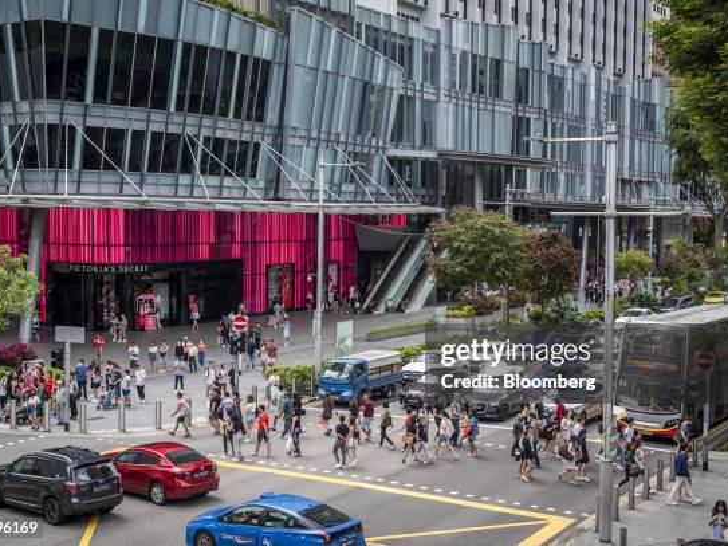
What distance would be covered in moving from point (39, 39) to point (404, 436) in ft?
94.3

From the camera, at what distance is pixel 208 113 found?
174ft

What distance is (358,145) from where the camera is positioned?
65.7 m

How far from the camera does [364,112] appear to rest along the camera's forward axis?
215ft

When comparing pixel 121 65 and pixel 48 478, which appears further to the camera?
pixel 121 65

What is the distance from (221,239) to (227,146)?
599cm

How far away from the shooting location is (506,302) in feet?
168

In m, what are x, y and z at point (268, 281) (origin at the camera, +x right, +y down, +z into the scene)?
(-6.18, 0.52, 62.42)

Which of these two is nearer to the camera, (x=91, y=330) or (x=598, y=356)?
(x=598, y=356)

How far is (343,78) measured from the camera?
62363 millimetres

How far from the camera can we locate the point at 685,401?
103ft

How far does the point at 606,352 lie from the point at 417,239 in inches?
1962

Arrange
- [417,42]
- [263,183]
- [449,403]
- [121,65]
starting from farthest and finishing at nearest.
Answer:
[417,42], [263,183], [121,65], [449,403]

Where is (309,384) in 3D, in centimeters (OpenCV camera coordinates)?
(-217, 440, 3801)

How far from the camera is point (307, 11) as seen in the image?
206 ft

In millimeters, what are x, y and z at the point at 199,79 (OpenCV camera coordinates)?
(-8887, -10405, 51730)

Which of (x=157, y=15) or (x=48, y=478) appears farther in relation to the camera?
(x=157, y=15)

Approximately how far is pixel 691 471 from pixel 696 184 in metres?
46.9

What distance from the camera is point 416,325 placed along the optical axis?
179 feet

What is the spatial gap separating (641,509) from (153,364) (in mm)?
24271

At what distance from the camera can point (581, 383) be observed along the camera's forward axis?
33.6 m

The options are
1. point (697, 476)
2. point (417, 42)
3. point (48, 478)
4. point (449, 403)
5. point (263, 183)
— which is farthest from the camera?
point (417, 42)

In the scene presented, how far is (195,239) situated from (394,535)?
37392 millimetres
